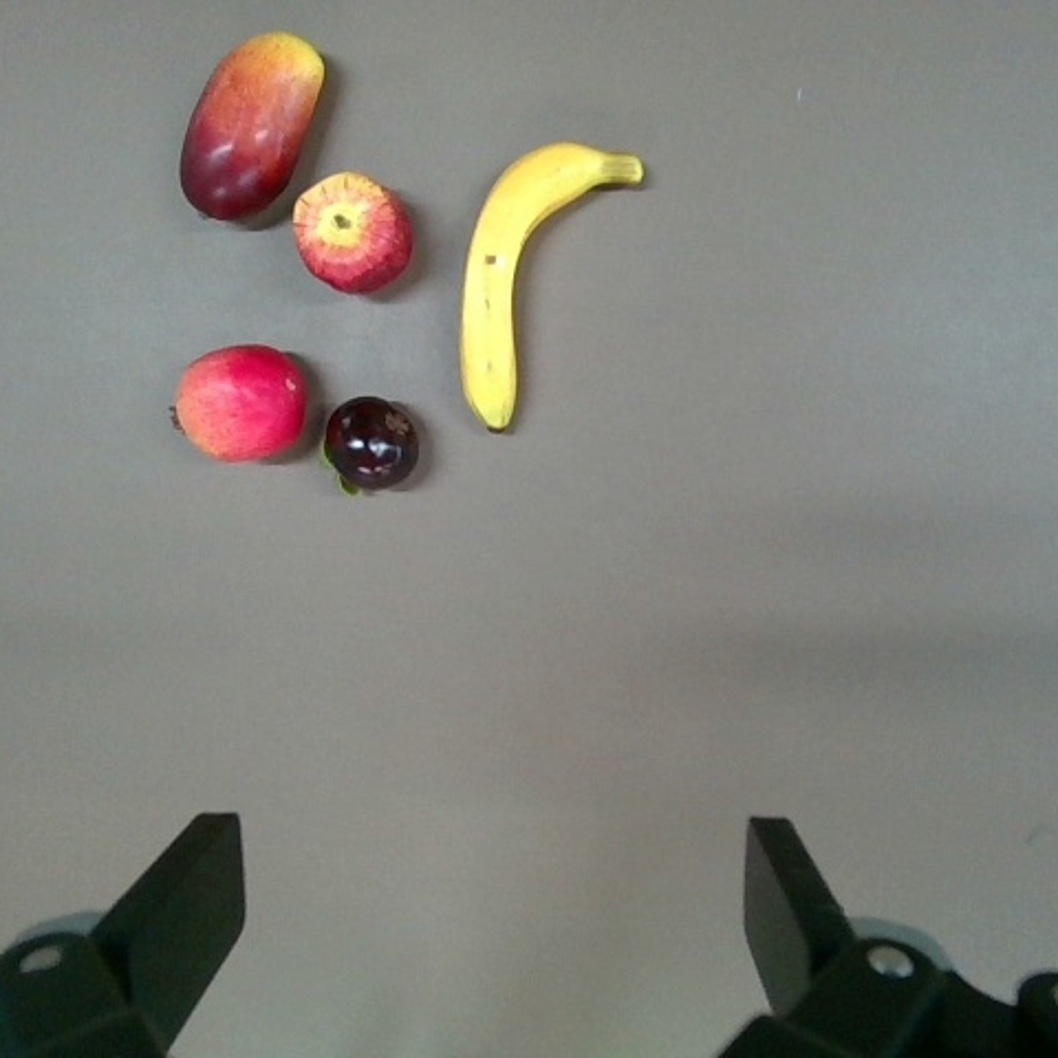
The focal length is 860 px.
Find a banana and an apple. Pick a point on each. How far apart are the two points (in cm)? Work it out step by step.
Banana: at (508, 265), depth ≈ 52.9 cm
Apple: at (353, 232), depth ≈ 50.6 cm
Difference in the image plane ≈ 9.1 cm
Depth difference = 52.9 − 50.6 = 2.3 cm
Total distance = √(difference in the image plane² + depth difference²) = √(9.1² + 2.3²) = 9.4 cm
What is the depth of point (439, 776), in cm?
62.0
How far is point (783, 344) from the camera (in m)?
0.560
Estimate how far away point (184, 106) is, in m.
0.561
